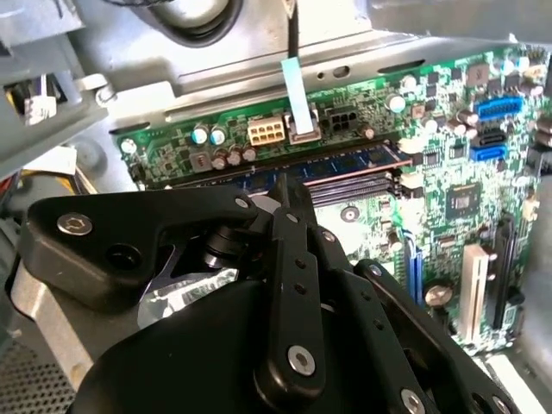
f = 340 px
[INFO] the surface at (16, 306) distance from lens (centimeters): 7.0
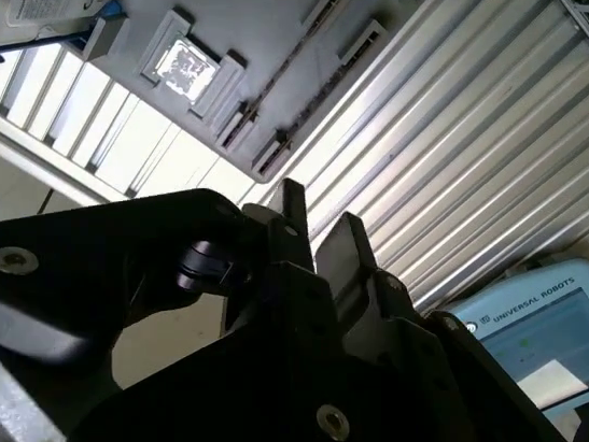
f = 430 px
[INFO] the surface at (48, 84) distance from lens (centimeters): 34.3
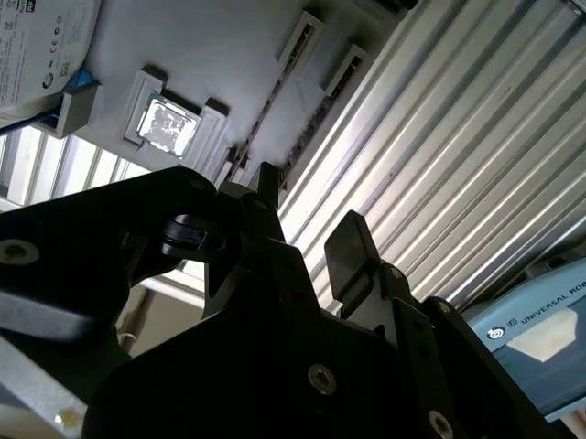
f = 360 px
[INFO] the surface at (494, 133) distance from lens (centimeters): 28.5
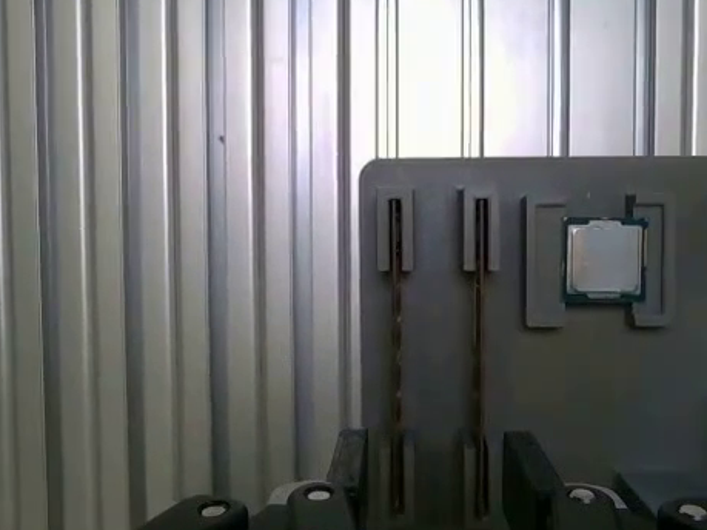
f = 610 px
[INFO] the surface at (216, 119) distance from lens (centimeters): 28.6
